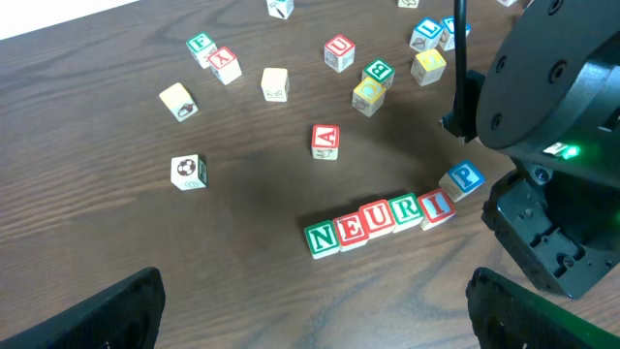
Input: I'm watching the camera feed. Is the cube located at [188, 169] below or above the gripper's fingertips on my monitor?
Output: Above.
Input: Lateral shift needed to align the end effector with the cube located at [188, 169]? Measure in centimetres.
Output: 13.8cm to the left.
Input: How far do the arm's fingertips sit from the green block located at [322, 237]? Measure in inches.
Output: About 8.7in.
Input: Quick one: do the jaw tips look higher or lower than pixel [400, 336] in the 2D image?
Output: Higher.
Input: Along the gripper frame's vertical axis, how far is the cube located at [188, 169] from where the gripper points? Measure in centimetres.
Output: 7.5cm down.
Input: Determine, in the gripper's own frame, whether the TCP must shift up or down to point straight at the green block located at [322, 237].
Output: Down.
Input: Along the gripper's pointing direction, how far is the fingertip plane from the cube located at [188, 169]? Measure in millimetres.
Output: About 245mm.
